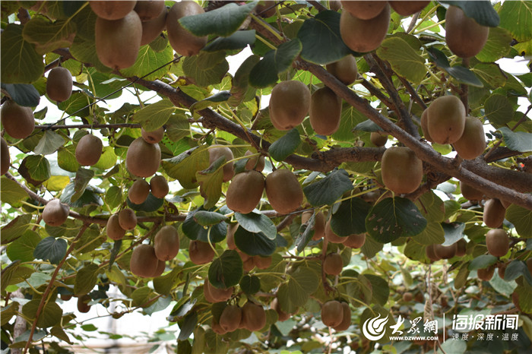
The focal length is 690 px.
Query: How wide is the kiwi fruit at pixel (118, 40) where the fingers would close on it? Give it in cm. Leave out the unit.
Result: 5.4
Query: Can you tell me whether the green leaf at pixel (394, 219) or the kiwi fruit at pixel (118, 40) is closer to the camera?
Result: kiwi fruit
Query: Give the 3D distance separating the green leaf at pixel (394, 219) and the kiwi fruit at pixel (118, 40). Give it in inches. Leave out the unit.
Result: 20.9
